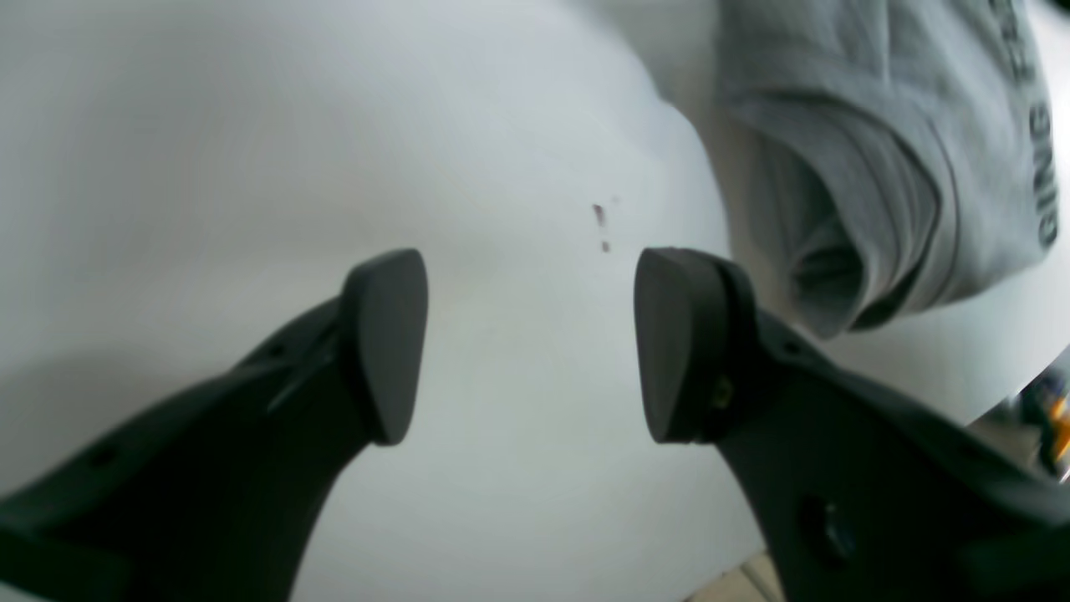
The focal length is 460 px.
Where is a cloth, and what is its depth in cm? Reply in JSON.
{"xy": [889, 90], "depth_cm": 19.6}
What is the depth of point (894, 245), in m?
0.202
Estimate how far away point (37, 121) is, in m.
0.166
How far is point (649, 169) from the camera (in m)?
0.228
